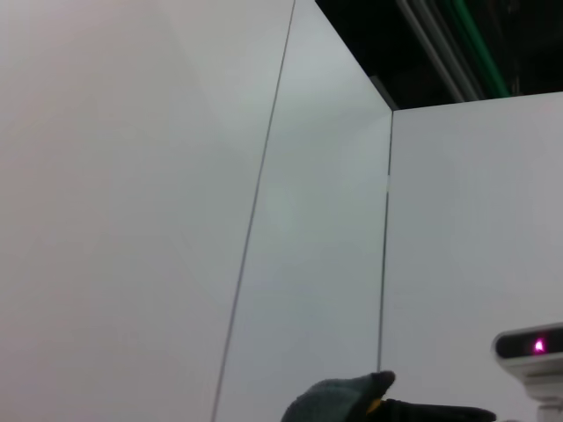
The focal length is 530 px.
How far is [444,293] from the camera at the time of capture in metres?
1.043

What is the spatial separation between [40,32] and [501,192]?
0.909m

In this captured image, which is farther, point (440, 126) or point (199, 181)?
point (440, 126)

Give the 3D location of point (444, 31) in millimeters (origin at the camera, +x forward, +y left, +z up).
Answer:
(3023, -944, 1021)

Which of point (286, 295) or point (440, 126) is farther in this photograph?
point (440, 126)

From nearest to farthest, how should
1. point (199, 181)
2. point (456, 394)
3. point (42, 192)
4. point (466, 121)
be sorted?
point (42, 192)
point (199, 181)
point (456, 394)
point (466, 121)

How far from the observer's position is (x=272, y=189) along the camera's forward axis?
85.1 cm

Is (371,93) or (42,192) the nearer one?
(42,192)

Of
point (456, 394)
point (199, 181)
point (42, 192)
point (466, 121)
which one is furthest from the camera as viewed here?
point (466, 121)

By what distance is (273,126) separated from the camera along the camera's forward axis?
883 millimetres

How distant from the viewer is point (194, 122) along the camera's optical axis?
0.726 m

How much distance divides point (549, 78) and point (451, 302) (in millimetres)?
3160

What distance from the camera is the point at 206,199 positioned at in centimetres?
71.9

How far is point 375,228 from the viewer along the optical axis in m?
1.144

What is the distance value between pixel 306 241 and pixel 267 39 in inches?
13.79

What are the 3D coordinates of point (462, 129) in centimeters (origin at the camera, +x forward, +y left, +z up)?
(123.6, -42.7, 19.2)

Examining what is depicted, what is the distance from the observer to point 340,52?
115.1 centimetres

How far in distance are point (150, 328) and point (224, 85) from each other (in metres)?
0.376

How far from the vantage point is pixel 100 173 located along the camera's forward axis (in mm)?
586

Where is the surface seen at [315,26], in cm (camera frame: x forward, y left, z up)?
(106.9, -7.9, 37.1)

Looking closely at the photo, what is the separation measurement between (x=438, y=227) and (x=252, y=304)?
537mm

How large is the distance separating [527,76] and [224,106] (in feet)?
11.323

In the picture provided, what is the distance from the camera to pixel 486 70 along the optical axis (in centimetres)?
328.6
